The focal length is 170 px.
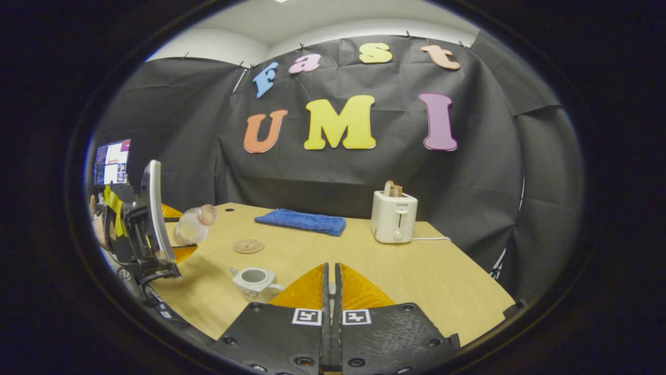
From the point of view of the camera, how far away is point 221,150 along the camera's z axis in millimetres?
969

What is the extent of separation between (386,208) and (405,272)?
228 mm

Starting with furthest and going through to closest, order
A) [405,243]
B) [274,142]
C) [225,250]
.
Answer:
[274,142], [405,243], [225,250]

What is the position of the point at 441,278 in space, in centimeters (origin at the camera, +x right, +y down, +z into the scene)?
(23.8, 21.9, 26.7)

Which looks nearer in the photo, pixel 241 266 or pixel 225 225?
pixel 241 266

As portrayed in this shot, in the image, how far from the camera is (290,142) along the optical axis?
2.761ft

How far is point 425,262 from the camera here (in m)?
0.354

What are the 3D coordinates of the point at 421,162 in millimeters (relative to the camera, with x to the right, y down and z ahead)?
(365, -143, 622)

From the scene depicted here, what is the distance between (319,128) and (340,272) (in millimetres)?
809

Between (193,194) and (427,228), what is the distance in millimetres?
1399

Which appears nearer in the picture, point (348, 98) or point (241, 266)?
point (241, 266)

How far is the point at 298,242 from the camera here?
0.493 meters

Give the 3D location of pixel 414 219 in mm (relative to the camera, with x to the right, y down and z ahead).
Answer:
(253, 96, 477)

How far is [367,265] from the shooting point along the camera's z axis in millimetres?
369

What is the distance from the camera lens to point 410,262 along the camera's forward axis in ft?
1.188

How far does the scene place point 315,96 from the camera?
79.2 centimetres

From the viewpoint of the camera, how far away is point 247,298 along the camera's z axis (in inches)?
7.30

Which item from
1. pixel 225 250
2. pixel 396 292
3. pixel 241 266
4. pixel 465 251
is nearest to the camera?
pixel 396 292

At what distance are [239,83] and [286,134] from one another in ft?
3.060

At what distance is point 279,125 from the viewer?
865 millimetres

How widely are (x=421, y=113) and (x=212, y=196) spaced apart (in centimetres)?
138.9

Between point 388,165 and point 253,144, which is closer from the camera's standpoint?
point 388,165

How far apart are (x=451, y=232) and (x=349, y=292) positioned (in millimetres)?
739
